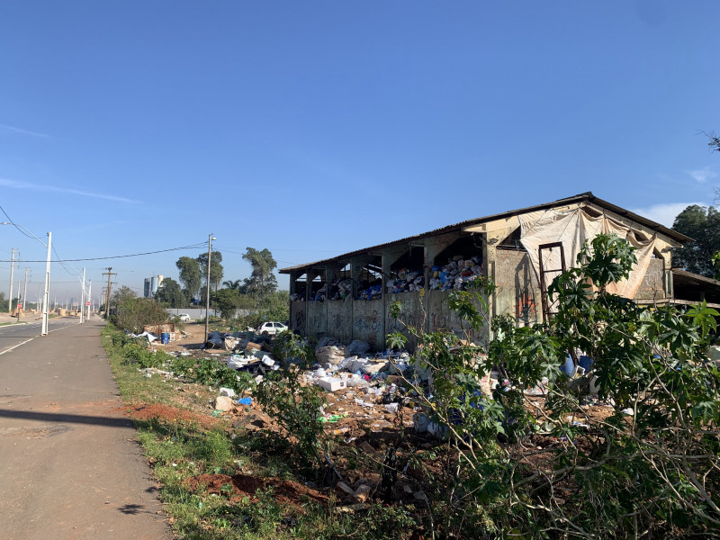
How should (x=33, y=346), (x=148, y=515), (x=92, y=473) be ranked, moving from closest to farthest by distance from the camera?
(x=148, y=515) → (x=92, y=473) → (x=33, y=346)

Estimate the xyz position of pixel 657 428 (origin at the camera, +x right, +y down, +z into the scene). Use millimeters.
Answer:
(1963, 1049, 3072)

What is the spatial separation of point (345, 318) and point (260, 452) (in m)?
13.7

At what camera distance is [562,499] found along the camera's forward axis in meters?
4.57

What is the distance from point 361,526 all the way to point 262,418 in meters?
4.62

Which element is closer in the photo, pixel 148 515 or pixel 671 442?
pixel 671 442

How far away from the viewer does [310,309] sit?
23.5 m

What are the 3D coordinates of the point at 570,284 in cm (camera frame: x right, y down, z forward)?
(159, 11, 352)

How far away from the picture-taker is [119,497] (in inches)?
172

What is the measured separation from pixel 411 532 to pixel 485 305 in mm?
2115

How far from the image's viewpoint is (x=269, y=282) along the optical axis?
6375 centimetres

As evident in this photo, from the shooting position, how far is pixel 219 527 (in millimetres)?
3781

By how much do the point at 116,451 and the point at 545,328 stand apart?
528 centimetres

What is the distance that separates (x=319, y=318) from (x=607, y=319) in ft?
62.8

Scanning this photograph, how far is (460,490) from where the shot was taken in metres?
4.40

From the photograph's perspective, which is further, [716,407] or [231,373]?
[231,373]

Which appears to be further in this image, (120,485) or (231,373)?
(231,373)

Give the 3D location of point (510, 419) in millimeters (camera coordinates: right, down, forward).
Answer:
(1361, 1353, 4203)

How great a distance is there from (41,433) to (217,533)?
4.51 meters

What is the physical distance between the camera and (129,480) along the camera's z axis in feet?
15.8

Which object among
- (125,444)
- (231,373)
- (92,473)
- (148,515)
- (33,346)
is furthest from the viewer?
(33,346)

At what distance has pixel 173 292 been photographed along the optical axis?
78188mm

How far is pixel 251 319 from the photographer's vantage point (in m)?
35.5
